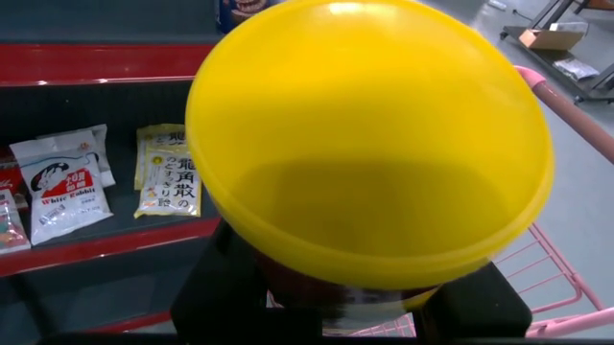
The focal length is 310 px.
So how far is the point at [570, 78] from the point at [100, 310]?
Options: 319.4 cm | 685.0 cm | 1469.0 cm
319.4 cm

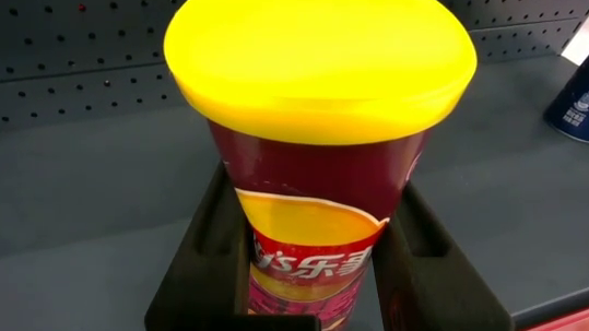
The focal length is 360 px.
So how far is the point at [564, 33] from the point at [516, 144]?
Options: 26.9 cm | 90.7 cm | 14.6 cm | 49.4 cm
26.9 cm

